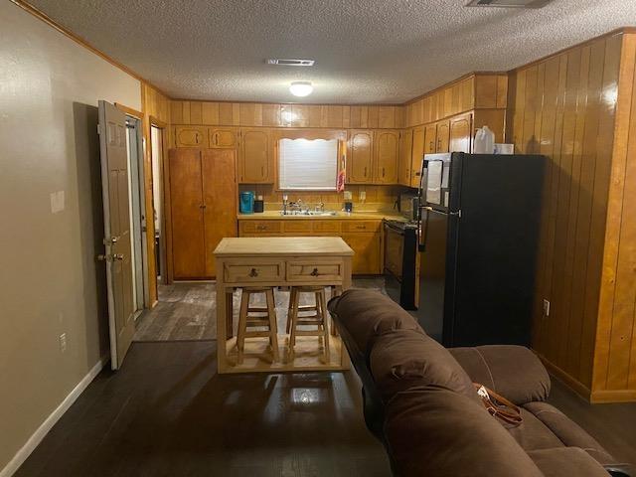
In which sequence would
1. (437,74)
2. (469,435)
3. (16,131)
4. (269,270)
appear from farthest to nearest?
(437,74) > (269,270) > (16,131) > (469,435)

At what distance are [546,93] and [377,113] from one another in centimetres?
318

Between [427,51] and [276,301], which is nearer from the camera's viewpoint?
[427,51]

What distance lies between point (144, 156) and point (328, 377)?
114 inches

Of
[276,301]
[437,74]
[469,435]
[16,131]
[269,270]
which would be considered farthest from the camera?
[276,301]

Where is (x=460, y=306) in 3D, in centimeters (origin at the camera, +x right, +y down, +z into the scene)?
(104, 50, 355)

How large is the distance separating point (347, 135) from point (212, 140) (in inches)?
71.1

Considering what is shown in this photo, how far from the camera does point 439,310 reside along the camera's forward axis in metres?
3.70

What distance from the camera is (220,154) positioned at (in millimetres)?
6074

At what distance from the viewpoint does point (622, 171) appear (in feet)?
9.54

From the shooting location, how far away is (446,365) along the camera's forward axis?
1.38 m

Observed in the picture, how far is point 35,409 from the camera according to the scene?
2584mm

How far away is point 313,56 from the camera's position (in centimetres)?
371

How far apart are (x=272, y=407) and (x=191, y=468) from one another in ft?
2.32

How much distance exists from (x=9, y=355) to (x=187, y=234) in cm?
384

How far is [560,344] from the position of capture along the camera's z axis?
347cm

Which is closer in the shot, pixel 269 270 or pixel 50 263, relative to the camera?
pixel 50 263

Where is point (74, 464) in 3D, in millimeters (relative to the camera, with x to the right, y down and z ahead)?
(-1210, 1121, 2418)

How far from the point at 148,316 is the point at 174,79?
2350 mm

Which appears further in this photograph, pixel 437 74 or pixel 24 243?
pixel 437 74

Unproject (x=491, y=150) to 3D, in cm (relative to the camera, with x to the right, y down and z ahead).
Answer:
(133, -67, 373)

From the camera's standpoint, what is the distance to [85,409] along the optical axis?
297 centimetres

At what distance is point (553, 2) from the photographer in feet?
7.98
